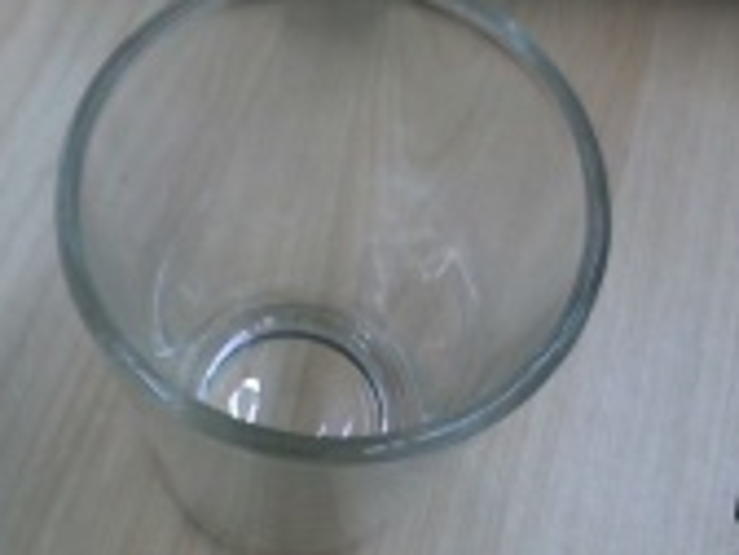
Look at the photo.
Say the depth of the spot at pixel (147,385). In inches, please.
4.0 in
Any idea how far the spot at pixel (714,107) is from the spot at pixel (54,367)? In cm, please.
17.1 cm
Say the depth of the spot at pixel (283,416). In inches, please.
8.1 in
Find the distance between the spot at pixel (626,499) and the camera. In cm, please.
21.1 cm
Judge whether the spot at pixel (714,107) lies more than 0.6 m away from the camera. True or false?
false
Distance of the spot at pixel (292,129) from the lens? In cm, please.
15.3 cm
